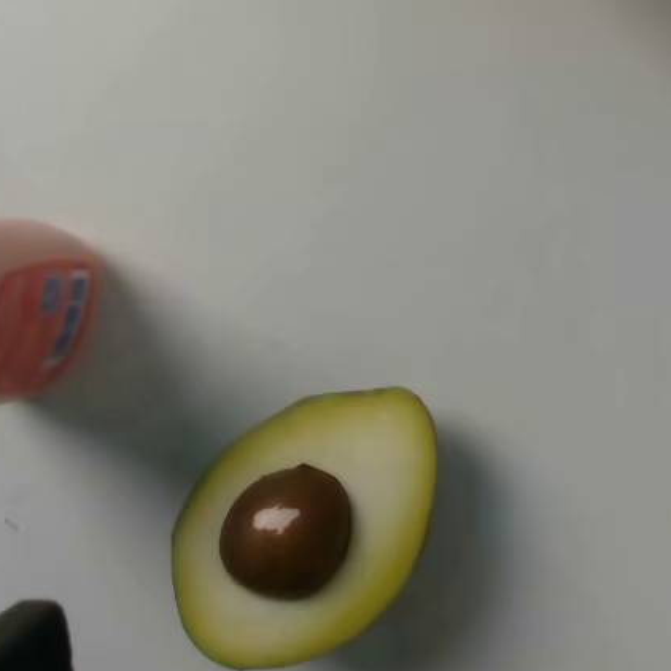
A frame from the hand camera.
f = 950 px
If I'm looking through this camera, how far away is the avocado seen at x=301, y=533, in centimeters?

Somewhere near 25.7 centimeters.

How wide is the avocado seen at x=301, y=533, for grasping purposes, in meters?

About 0.075 meters.

